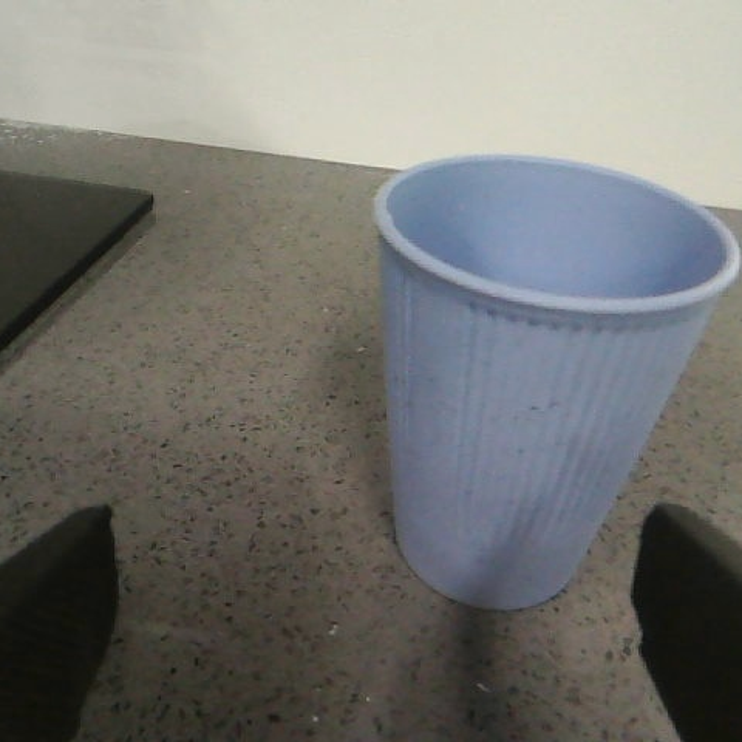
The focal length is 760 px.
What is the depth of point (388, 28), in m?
0.447
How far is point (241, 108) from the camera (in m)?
0.482
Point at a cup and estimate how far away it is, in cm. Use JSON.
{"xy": [495, 487], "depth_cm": 17.6}
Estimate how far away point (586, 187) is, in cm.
20.6
